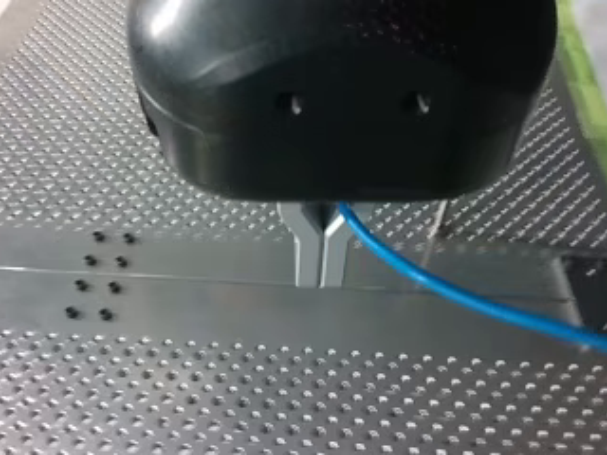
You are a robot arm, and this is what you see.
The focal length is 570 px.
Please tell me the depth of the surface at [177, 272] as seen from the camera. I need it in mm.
About 538 mm.
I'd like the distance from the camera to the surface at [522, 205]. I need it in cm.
About 61.6 cm.
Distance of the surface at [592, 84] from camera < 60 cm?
No.
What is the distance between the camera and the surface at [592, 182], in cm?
About 64.4 cm.
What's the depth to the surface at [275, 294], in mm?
About 525 mm.
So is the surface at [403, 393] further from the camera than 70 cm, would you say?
No.
